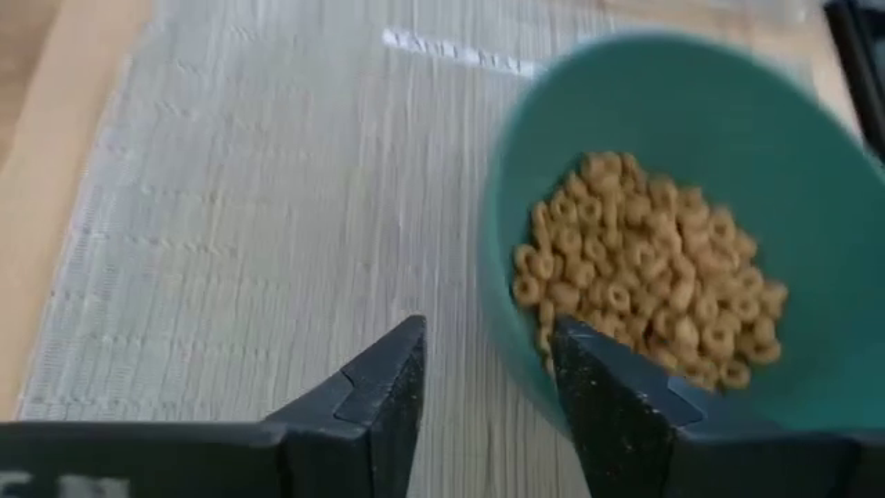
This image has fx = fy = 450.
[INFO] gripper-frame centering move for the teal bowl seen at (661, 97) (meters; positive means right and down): 0.075, -0.053
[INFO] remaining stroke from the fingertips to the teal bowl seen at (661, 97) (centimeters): 9.0
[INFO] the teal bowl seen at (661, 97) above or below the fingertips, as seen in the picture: above
